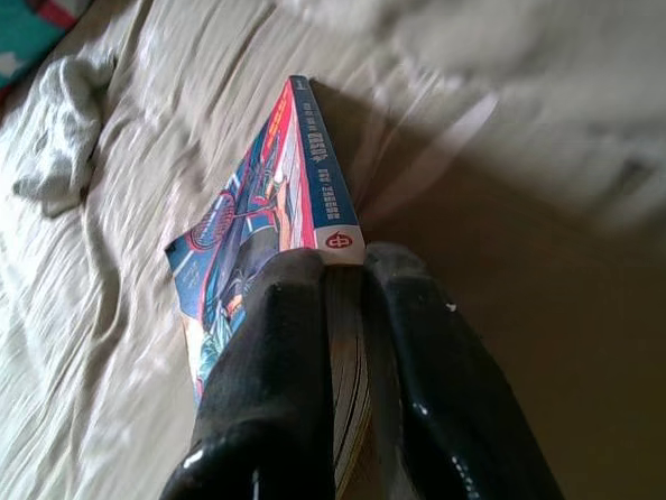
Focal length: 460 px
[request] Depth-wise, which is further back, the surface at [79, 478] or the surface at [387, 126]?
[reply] the surface at [79, 478]
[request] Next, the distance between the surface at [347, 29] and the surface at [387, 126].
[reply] 5.6 centimetres
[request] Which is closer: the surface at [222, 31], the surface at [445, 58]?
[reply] the surface at [445, 58]
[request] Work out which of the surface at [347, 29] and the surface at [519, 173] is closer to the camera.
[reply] the surface at [519, 173]
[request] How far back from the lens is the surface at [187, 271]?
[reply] 29.6 centimetres
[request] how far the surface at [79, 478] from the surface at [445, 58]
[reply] 36.7 centimetres
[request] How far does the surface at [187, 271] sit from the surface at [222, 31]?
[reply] 19.5 centimetres
